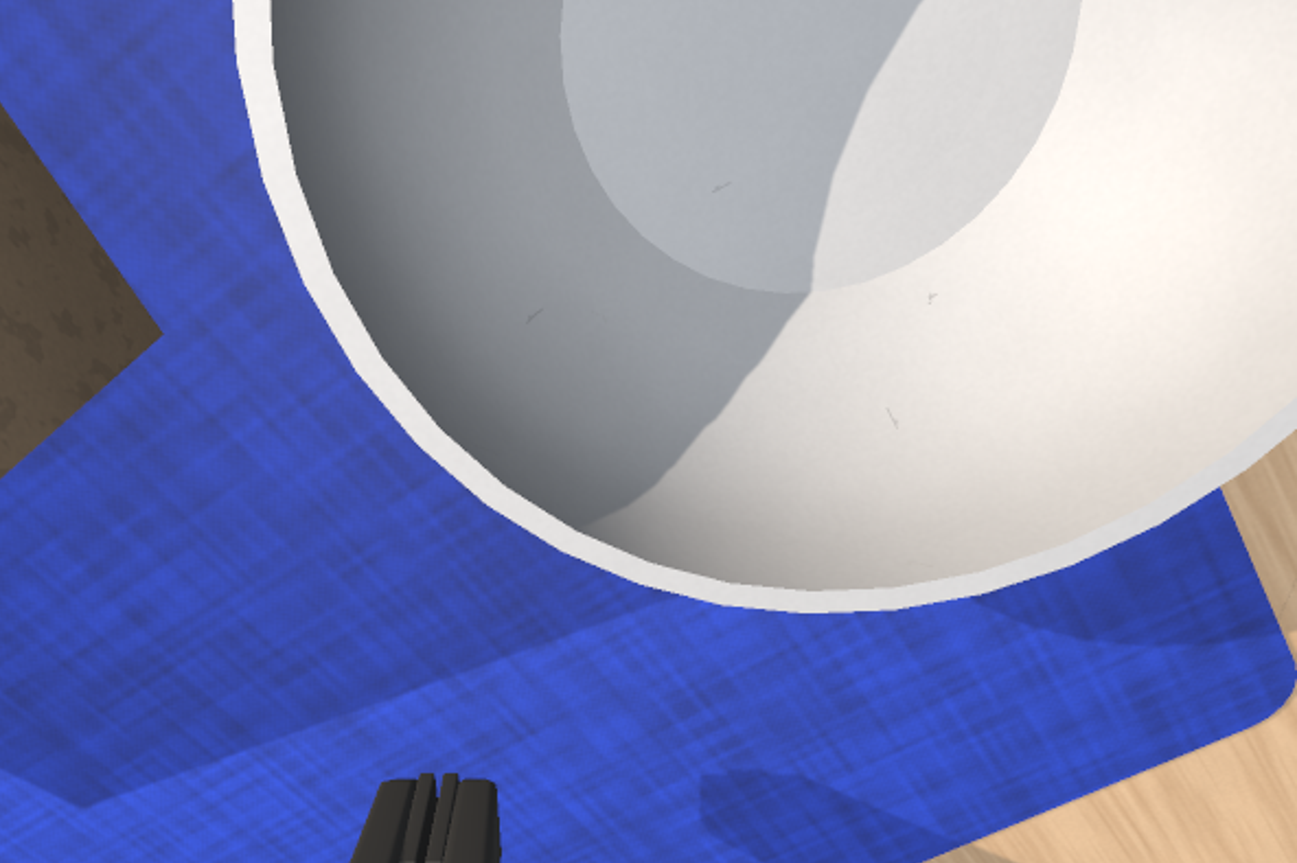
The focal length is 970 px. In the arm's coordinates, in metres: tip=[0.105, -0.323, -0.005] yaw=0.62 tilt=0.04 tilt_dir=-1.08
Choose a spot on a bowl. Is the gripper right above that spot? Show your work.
Bowl: pixel (800, 252)
Going straight down, the gripper lands at: (470, 665)
Error right in the picture ≈ 0.046 m
Error up in the picture ≈ 0.070 m
Picture right, in the arm's axes = (cos(yaw), sin(yaw)) = (cos(0.62), sin(0.62)) = (0.814, 0.581)
Picture up, in the arm's axes = (-sin(yaw), cos(yaw)) = (-0.581, 0.814)
Move = error right × picture right + error up × picture up = 0.046 × (0.814, 0.581) + 0.070 × (-0.581, 0.814) = (-0.003, 0.084) m
New position = tip + move = (0.105, -0.323) + (-0.003, 0.084) = (0.102, -0.239) m
Distance to move = √((-0.003)² + 0.084²) = 0.084 m
Lined up (within 0.02 m)? 0.084 ≥ 0.02, so no
